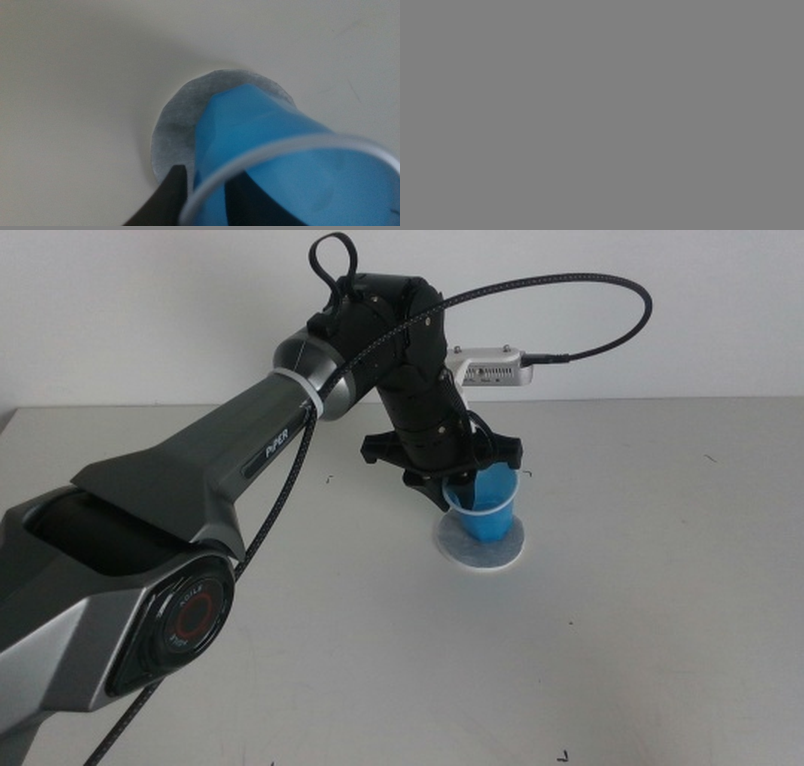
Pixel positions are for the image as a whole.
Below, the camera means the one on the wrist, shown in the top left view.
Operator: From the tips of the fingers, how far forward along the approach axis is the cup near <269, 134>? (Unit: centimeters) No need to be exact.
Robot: around 5 cm
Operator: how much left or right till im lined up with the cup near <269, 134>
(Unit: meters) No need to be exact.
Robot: 0.04 m to the right
